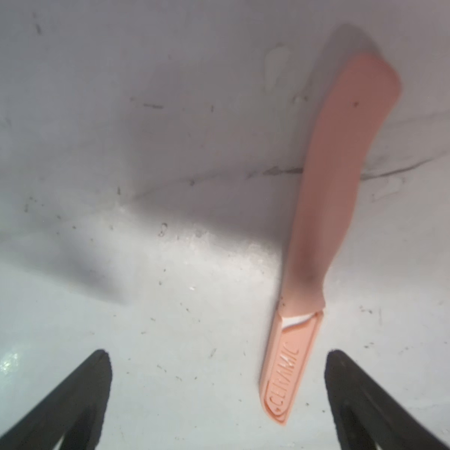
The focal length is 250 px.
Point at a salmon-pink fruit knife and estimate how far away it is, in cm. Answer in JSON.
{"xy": [363, 94], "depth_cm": 7.4}
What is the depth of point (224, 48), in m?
0.070
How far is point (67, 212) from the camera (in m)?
0.091
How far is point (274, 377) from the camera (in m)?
0.134
